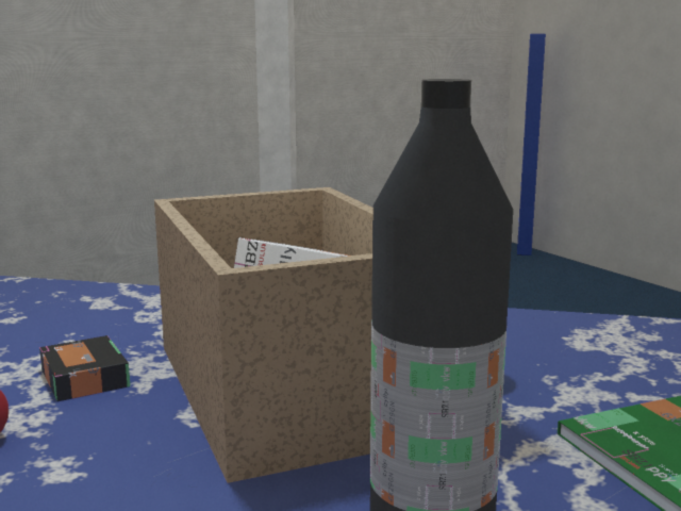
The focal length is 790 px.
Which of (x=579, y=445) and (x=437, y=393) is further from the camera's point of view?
(x=579, y=445)

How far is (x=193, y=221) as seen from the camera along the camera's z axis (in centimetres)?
85.1

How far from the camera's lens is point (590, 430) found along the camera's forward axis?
67.2 cm

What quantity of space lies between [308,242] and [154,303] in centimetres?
25.7

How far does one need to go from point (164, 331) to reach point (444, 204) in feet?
1.625

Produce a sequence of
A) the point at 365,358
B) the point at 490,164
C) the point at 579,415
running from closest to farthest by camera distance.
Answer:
the point at 490,164
the point at 365,358
the point at 579,415

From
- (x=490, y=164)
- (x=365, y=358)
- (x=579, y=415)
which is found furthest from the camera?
(x=579, y=415)

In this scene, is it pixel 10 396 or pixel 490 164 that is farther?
pixel 10 396

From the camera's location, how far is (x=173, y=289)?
77.4 centimetres

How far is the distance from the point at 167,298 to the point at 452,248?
43.9 centimetres

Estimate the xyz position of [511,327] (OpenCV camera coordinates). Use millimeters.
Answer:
(206, 87, 951)

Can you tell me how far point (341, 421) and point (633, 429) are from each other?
25.2 cm

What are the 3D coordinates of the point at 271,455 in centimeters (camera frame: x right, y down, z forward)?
(-5.4, 15.8, 62.7)

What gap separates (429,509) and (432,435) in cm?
5.2

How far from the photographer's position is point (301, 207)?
893mm

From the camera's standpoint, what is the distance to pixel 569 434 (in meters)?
0.680

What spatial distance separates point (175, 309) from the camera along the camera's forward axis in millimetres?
781

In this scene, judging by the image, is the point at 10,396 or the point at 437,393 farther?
the point at 10,396

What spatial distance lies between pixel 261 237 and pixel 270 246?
6.25 inches

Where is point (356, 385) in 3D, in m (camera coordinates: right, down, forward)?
(0.013, 0.106, 0.640)

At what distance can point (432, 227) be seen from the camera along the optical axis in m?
0.458

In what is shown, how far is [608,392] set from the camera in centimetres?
77.6

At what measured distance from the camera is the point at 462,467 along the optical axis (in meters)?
0.500
